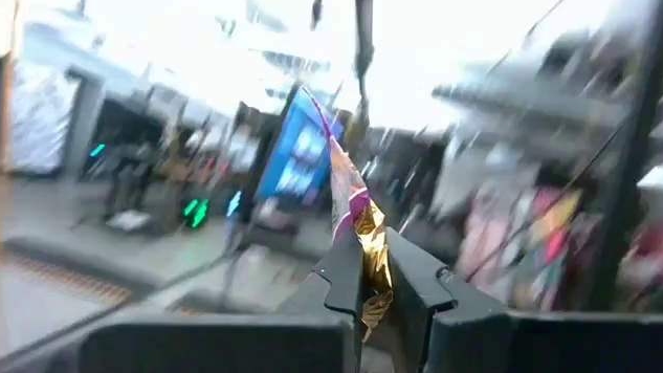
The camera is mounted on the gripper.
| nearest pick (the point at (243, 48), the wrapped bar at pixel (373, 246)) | wrapped bar at pixel (373, 246) |
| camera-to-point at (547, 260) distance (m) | 3.3 |
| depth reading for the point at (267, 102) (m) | 4.8 |
